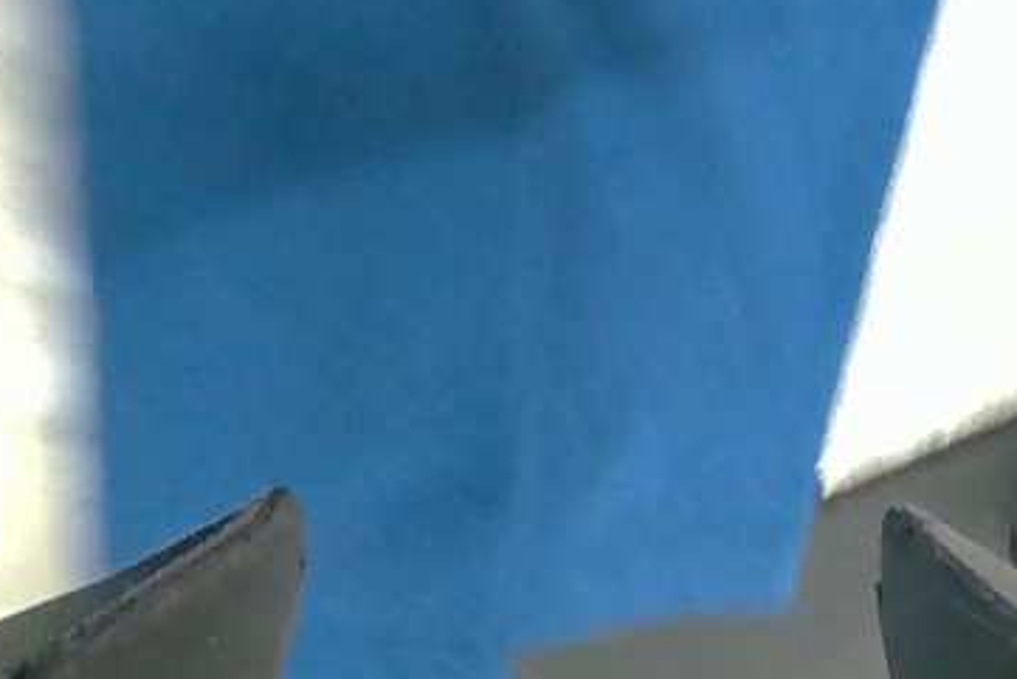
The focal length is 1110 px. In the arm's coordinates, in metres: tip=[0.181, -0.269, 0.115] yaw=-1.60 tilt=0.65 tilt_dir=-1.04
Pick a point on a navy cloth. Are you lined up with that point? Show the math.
Navy cloth: at (505, 29)
Where the gripper would land if lowered straight down: (326, 253)
Offset right in the picture ≈ 0.042 m
Offset up in the picture ≈ 0.040 m
Picture right, in the arm's axes = (cos(yaw), sin(yaw)) = (cos(-1.60), sin(-1.60)) = (-0.029, -1.000)
Picture up, in the arm's axes = (-sin(yaw), cos(yaw)) = (1.000, -0.029)
Move = offset right × picture right + offset up × picture up = 0.042 × (-0.029, -1.000) + 0.040 × (1.000, -0.029) = (0.039, -0.043) m
Goal = tip + move = (0.181, -0.269) + (0.039, -0.043) = (0.220, -0.312) m
Length of the move = √(0.039² + (-0.043)²) = 0.058 m
Lined up (within 0.02 m)? 0.058 ≥ 0.02, so no
